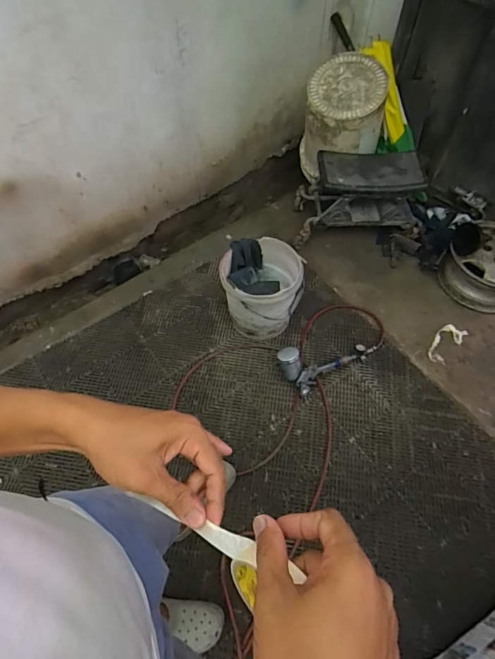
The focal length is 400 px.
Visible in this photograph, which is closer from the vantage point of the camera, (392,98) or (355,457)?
(355,457)

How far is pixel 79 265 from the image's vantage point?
1862mm

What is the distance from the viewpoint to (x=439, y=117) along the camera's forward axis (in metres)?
1.837

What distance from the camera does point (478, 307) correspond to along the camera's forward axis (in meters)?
1.691

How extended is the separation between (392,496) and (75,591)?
48.87 inches

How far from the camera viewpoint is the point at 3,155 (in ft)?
4.401

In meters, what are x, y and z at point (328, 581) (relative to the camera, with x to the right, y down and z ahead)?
(0.049, 0.151, 0.240)

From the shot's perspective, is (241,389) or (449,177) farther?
(449,177)

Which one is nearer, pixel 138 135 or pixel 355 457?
pixel 355 457

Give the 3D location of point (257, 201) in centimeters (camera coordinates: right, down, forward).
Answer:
(5.3, -71.6, 222.8)

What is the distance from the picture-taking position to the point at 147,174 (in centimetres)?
175.7

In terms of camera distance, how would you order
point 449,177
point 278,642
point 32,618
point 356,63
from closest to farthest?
point 278,642 → point 32,618 → point 356,63 → point 449,177

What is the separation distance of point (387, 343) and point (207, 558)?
1.020 m

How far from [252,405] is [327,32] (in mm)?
1688

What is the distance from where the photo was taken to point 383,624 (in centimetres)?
23.9

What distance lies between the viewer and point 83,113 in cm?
142.4

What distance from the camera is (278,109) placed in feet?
6.562

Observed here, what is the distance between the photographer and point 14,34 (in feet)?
3.699

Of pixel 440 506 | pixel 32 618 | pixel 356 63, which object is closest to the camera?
pixel 32 618

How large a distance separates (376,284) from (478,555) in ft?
3.531

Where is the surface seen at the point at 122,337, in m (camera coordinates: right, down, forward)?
(-0.527, 0.034, 1.687)

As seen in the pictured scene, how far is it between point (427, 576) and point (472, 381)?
703mm

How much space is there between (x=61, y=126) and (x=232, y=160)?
2.792 feet
